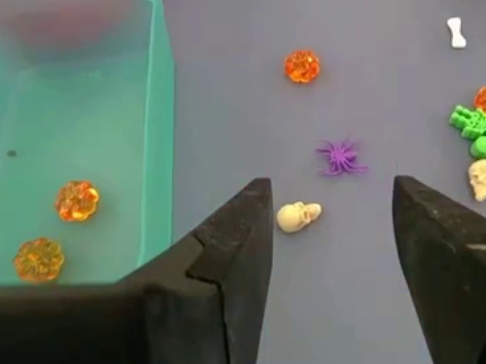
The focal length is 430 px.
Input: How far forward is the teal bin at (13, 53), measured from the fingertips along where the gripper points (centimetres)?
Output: ~19.5 cm
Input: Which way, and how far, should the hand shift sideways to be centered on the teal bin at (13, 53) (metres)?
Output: left by 0.199 m
